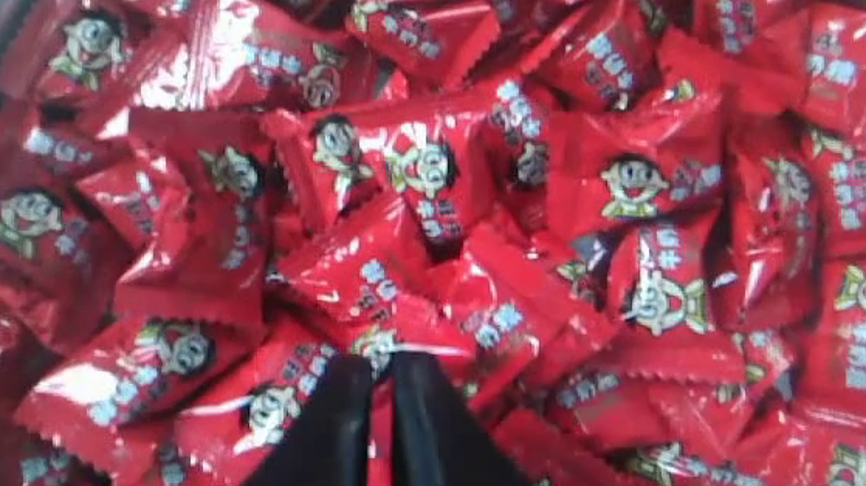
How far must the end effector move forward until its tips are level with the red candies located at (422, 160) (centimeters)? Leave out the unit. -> 4.4
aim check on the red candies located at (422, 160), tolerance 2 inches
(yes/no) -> Yes.
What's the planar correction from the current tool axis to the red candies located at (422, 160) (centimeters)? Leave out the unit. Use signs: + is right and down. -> 0.8, -2.6
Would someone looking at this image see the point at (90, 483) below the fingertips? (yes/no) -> Yes.
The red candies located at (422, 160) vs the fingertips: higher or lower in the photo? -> Higher.
